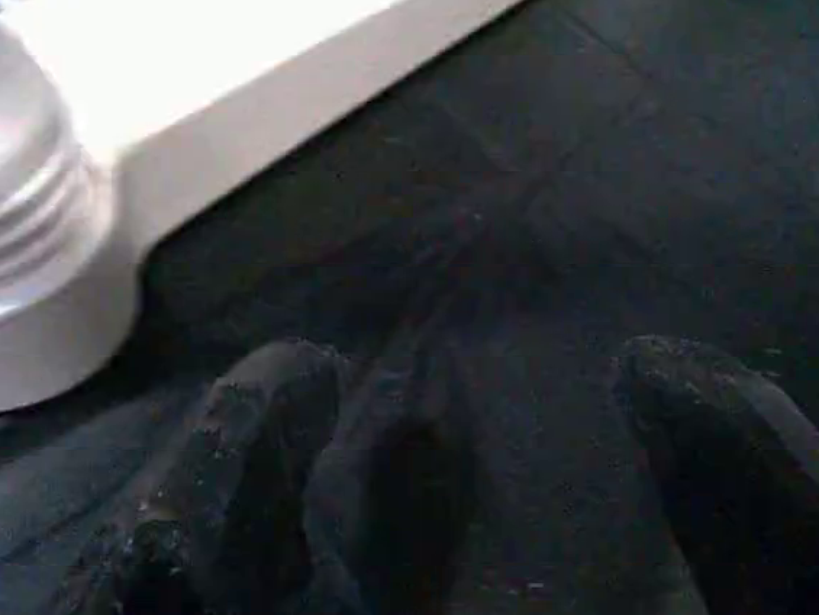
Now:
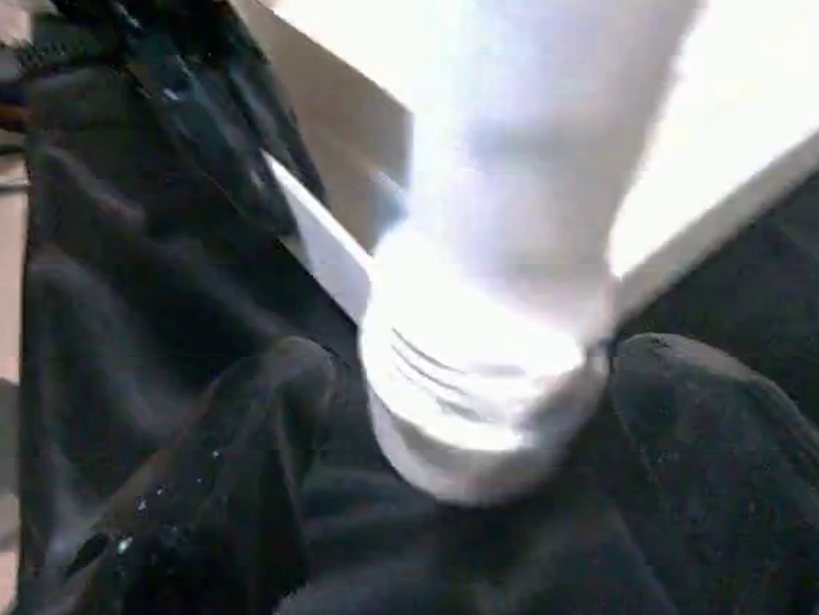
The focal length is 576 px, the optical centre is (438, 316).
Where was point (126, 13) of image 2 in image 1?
out of view
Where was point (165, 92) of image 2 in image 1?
out of view
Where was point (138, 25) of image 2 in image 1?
out of view
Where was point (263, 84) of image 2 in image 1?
out of view
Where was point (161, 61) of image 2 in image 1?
out of view
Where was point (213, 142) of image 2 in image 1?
out of view
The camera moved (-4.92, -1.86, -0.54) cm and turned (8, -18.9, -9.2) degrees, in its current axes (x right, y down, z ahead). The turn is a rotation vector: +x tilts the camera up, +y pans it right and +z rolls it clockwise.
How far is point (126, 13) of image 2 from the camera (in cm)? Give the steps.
Match in image 1: out of view, so can't triangulate
Depth ≈ 15.9 cm
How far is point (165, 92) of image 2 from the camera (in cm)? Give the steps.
Match in image 1: out of view, so can't triangulate
Depth ≈ 16.1 cm
